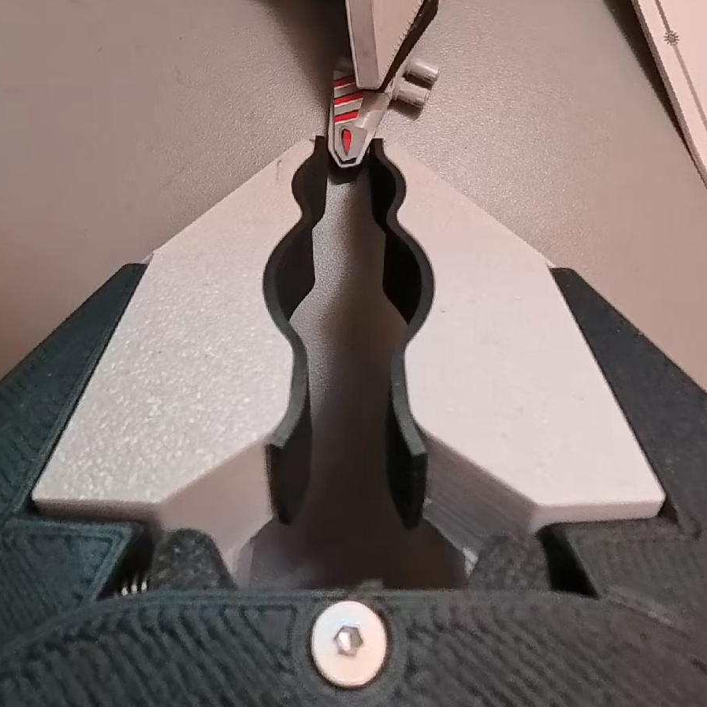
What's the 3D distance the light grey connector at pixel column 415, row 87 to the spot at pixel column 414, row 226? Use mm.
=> 65mm.
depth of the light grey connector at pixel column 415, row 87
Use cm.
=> 15cm.
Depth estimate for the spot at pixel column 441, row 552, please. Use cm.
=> 15cm.
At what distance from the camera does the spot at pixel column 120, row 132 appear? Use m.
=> 0.14m.
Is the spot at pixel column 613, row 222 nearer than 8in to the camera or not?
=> Yes.
